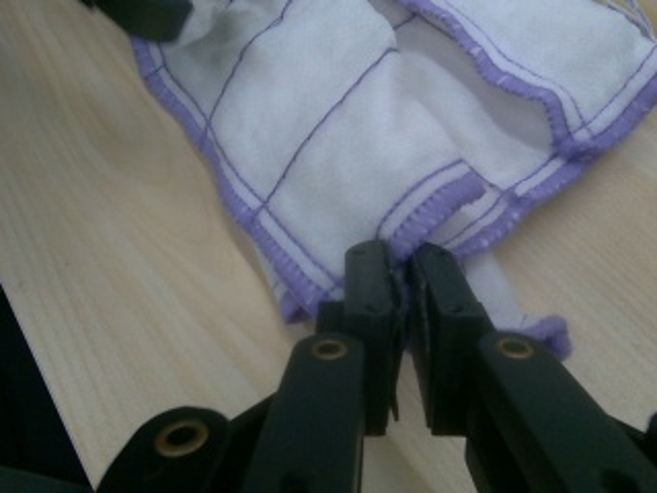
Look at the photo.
Prompt: Which is the far one, point (233, 358) or point (3, 263)?
Response: Point (3, 263)

Prompt: distance from point (233, 358) to point (130, 208)?
Response: Around 0.067 m

Prompt: Point (298, 233) — depth?
Response: Around 0.118 m

Prompt: Distance from point (514, 56) to point (298, 233)?
Response: Around 0.086 m

Prompt: Are the camera and point (76, 208) separated by more than 0.3 m?
Response: No

